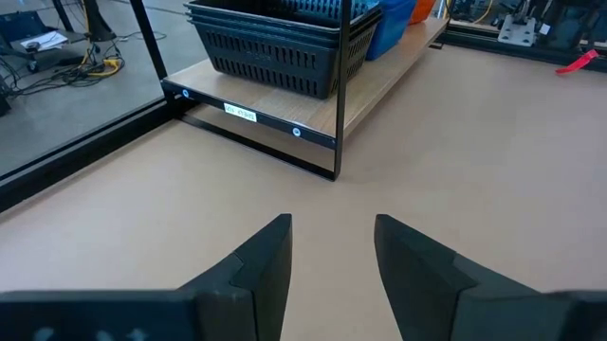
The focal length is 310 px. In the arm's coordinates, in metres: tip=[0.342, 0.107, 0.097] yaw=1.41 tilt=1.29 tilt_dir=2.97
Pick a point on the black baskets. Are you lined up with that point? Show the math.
Black baskets: at (275, 44)
Going straight down, the gripper lands: below the picture
Offset right in the picture ≈ -0.038 m
Offset up in the picture ≈ 0.196 m
Picture right, in the arm's axes = (cos(yaw), sin(yaw)) = (cos(1.41), sin(1.41)) = (0.160, 0.987)
Picture up, in the arm's axes = (-sin(yaw), cos(yaw)) = (-0.987, 0.160)
Move = offset right × picture right + offset up × picture up = -0.038 × (0.160, 0.987) + 0.196 × (-0.987, 0.160) = (-0.200, -0.006) m
Target = tip + move = (0.342, 0.107) + (-0.200, -0.006) = (0.142, 0.101) m
Length of the move = √((-0.200)² + (-0.006)²) = 0.200 m
Lined up (within 0.02 m)? 0.200 ≥ 0.02, so no
